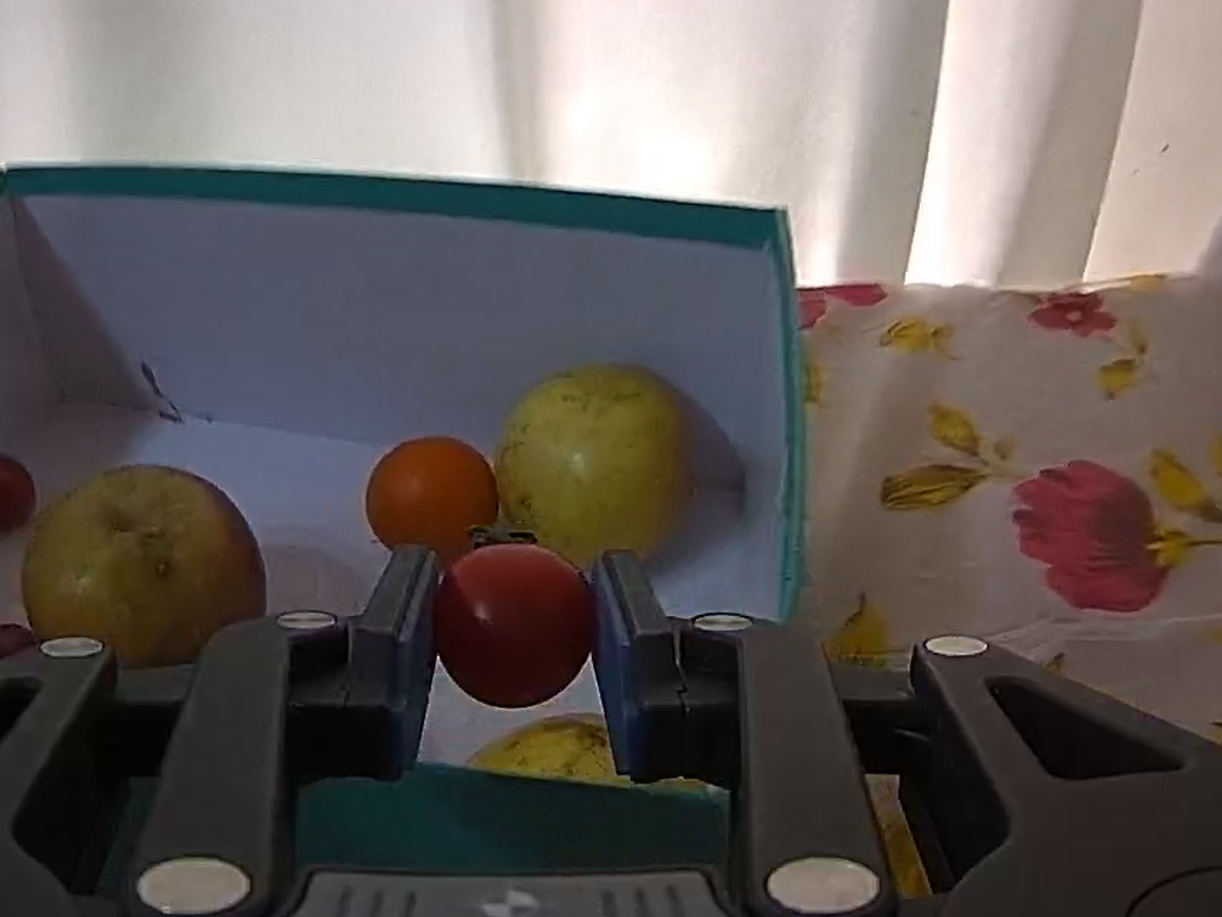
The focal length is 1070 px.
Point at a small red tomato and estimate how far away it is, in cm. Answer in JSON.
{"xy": [512, 606], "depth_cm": 11.8}
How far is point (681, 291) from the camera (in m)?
0.326
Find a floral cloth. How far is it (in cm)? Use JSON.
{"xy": [1189, 496], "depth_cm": 34.1}
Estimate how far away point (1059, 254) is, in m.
0.466
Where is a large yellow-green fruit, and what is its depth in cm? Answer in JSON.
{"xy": [592, 464], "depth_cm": 30.7}
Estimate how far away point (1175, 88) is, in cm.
41.8
